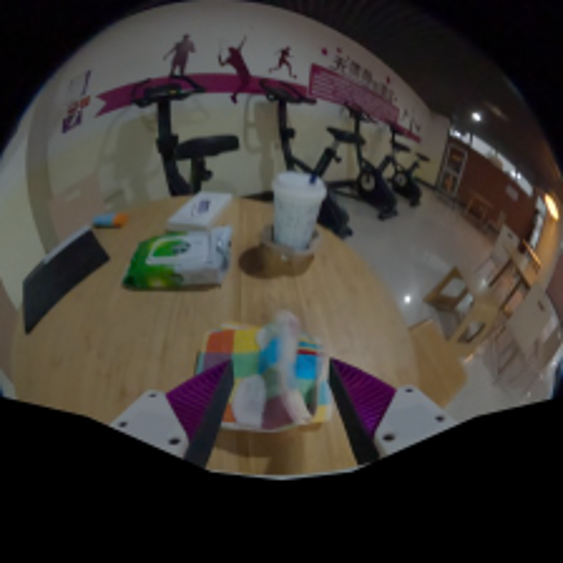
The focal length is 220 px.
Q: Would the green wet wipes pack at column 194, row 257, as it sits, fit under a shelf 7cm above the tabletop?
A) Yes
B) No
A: A) Yes
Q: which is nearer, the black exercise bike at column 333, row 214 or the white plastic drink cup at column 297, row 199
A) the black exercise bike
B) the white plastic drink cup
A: B) the white plastic drink cup
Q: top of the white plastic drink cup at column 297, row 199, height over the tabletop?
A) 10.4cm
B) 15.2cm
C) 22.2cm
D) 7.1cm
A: B) 15.2cm
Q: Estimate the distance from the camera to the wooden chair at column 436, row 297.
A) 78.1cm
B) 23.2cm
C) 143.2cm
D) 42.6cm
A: C) 143.2cm
